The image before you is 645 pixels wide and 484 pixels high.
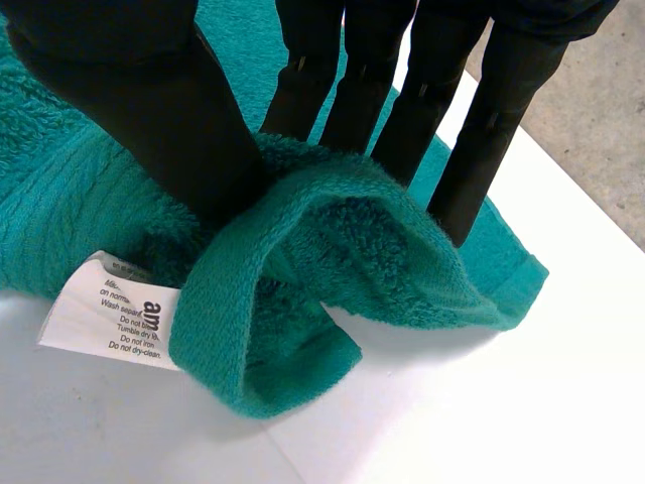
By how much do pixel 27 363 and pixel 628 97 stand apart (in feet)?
1.983

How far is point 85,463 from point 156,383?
23 mm

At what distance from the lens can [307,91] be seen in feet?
0.427

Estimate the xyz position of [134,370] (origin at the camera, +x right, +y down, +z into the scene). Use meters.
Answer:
(-0.051, 0.036, 0.109)

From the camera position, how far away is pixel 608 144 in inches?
19.47

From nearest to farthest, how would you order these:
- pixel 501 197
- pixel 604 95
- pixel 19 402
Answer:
pixel 19 402, pixel 501 197, pixel 604 95

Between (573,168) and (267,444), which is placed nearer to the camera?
(267,444)

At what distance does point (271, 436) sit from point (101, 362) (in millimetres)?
54

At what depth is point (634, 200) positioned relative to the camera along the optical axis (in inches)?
19.65

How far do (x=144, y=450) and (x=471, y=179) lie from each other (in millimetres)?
117

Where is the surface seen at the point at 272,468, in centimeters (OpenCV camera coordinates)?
(-1.4, 6.8, 11.7)

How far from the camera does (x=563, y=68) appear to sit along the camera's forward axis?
1.617ft

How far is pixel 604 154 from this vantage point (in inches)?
19.70

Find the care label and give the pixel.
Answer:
(105, 318)

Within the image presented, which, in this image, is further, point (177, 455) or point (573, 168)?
point (573, 168)

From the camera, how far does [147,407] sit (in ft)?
0.350

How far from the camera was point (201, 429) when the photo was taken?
11.1 cm

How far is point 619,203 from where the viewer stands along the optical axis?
1.675 ft
